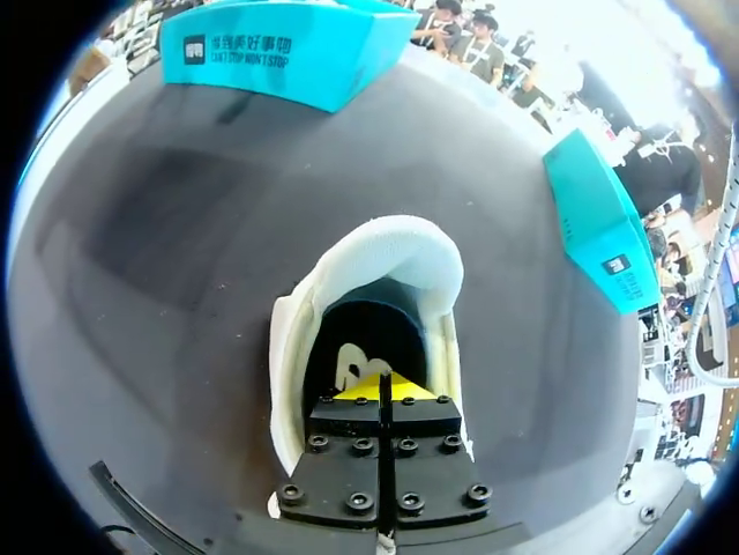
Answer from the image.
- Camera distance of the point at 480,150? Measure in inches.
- 12.9 inches
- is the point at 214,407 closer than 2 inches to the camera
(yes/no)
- no
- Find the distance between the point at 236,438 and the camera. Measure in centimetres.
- 12.1 centimetres
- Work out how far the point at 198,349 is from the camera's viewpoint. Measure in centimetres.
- 13.0 centimetres
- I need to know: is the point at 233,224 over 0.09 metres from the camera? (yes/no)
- yes
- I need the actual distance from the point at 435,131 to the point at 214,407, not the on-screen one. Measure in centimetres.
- 40.5 centimetres
